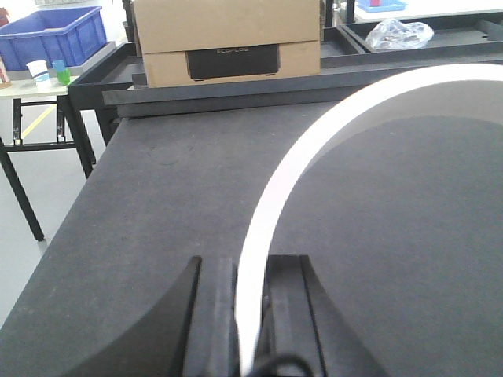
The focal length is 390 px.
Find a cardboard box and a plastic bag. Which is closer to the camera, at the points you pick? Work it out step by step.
Cardboard box: pixel (227, 32), depth ≈ 99.8 cm
Plastic bag: pixel (398, 34), depth ≈ 176.1 cm
Depths: 99.8 < 176.1
Answer: cardboard box
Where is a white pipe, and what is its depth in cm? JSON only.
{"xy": [313, 141], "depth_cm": 11.9}
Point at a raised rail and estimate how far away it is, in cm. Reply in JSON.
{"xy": [236, 98], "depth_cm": 106.3}
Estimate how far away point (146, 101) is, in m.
1.05
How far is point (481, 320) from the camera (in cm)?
45.2
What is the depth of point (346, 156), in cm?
80.9
